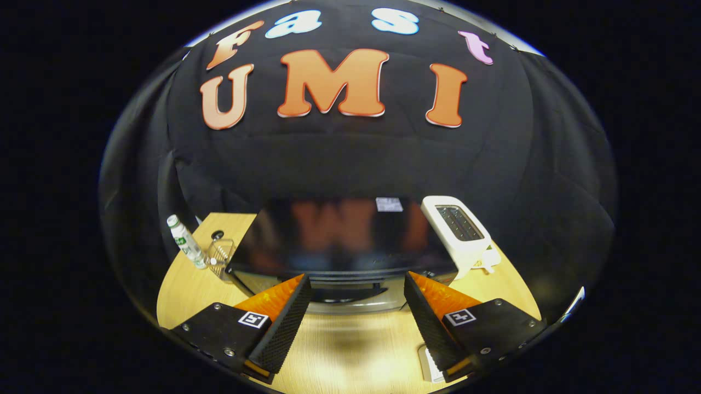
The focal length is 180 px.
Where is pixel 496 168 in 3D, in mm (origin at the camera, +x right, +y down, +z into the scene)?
(619, -181, 591)

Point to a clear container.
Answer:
(220,254)

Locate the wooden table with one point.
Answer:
(350,351)

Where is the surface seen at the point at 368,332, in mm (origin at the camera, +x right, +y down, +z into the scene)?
(25, 280, 254)

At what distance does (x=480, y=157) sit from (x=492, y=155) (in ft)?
0.223

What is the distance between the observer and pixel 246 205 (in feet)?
2.319

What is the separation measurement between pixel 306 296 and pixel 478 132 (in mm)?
759

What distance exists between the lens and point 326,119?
497 mm

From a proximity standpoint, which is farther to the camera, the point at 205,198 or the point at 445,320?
the point at 205,198

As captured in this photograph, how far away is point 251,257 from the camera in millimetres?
194

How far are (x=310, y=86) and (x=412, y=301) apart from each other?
0.617 m

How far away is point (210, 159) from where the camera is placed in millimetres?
566

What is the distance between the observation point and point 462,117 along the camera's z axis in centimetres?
48.9

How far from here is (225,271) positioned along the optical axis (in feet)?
0.576

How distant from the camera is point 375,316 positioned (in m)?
0.289

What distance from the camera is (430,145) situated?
1.814ft

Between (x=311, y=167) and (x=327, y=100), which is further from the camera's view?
(x=311, y=167)

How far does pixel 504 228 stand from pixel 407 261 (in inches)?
38.51

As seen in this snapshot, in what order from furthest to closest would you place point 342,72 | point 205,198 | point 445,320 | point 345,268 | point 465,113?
point 205,198 → point 465,113 → point 342,72 → point 345,268 → point 445,320
